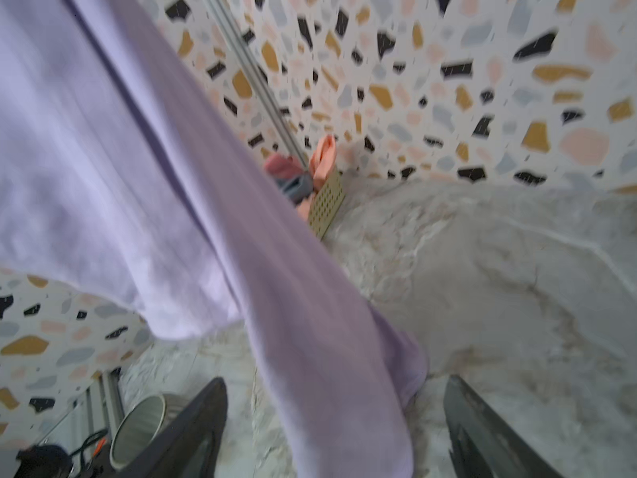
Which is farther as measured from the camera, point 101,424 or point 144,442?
point 101,424

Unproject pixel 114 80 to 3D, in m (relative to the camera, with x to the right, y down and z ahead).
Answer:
(-0.083, -0.061, 0.116)

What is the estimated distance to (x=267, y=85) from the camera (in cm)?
75.9

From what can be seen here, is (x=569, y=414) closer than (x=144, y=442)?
Yes

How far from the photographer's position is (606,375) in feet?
0.820

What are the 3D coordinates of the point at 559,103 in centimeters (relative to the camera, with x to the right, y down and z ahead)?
(35.5, -18.7, 36.8)

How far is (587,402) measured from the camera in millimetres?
244

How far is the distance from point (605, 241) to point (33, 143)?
545mm

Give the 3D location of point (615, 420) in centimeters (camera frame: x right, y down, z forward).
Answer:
(27.2, 15.6, 22.8)

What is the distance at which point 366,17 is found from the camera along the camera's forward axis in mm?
470

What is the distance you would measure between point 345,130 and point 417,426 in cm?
60.2

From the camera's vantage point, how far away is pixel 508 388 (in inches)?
11.07

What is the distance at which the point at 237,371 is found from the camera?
0.477m

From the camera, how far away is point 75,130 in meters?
0.117

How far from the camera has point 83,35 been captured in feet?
0.357

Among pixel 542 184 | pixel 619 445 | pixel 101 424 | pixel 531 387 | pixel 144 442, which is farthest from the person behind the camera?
pixel 101 424

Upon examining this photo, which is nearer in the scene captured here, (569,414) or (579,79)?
(569,414)

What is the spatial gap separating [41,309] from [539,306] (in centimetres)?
87.7

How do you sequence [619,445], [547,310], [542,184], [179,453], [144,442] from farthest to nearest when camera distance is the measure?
[542,184] > [144,442] > [547,310] > [619,445] > [179,453]

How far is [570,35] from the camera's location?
0.319m

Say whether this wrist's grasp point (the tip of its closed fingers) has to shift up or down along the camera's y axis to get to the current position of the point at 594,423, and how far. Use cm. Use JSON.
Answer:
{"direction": "down", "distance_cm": 11.1}

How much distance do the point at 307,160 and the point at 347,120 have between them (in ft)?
0.827

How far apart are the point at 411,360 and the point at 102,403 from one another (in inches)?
25.43

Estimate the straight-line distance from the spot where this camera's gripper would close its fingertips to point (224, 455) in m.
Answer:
0.398

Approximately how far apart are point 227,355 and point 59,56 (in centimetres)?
49.1

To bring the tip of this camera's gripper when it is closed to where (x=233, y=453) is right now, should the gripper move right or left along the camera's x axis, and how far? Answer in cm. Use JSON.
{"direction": "left", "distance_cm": 12.3}

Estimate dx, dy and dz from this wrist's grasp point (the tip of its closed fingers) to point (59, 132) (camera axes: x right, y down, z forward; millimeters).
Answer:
(-112, -91, 23)
